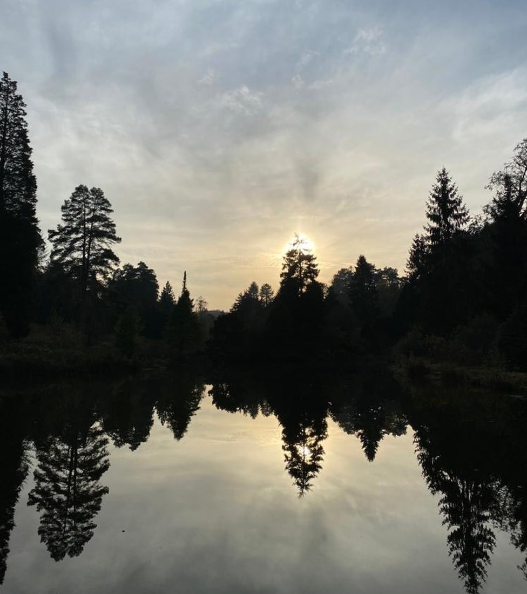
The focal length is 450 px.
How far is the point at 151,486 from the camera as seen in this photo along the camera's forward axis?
25.4 ft

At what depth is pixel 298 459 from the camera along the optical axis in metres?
9.82

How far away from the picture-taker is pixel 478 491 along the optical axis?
714 cm

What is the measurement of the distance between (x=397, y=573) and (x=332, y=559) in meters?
0.70

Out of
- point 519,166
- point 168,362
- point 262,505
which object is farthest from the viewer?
point 168,362

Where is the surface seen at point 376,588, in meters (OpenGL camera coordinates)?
(1.10, -2.84, -4.41)

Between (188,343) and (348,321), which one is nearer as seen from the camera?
(188,343)

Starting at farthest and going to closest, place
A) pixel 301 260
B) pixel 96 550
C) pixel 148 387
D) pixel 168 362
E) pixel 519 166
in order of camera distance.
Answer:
pixel 301 260
pixel 168 362
pixel 519 166
pixel 148 387
pixel 96 550

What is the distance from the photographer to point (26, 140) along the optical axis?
3500 cm

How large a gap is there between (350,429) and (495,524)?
7.60 metres

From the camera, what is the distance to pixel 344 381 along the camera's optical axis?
3197cm

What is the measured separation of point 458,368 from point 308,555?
76.3 feet

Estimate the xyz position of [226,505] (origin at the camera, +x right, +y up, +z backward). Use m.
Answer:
(-0.56, -3.14, -6.82)

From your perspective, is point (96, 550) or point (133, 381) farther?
point (133, 381)

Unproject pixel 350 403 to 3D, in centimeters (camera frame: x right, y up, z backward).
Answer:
(379, -466, -1981)

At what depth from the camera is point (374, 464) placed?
9289 mm

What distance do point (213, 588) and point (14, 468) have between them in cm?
565

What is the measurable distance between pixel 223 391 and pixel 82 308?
2026 centimetres

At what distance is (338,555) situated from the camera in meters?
5.14

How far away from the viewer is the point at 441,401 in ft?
57.4

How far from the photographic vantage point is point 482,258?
39969 millimetres

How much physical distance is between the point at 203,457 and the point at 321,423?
568 centimetres

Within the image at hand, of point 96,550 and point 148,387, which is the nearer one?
point 96,550
